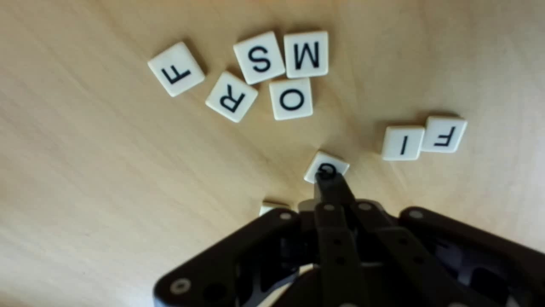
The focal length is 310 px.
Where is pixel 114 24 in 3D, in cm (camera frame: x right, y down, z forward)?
(-6.8, -5.6, 13.3)

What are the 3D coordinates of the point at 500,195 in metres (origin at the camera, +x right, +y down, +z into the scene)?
(0.129, 0.023, 0.178)

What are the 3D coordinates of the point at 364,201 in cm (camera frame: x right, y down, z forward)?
(3.8, 1.9, 13.1)

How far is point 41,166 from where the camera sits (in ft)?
0.553

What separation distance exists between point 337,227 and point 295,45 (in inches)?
3.02

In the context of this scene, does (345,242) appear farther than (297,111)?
No

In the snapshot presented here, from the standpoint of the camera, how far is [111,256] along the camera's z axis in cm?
20.4

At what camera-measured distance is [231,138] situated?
160 mm

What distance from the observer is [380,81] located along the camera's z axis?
0.145m

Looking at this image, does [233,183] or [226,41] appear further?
[233,183]

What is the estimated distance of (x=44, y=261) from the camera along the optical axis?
20.6cm

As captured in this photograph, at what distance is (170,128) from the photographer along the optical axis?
0.157 m

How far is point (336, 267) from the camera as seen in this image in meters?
0.085

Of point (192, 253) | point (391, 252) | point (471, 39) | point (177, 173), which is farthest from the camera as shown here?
point (192, 253)

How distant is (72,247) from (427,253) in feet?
0.679

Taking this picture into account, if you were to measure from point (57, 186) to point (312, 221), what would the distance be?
14.5 centimetres

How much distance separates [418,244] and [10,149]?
0.646ft

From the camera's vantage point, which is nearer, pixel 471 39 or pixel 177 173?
pixel 471 39

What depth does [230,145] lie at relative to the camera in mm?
162

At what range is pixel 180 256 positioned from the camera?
0.203 meters

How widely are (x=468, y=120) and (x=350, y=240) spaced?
4.02 inches

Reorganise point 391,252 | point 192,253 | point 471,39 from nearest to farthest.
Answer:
point 391,252, point 471,39, point 192,253

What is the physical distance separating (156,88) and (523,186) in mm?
203
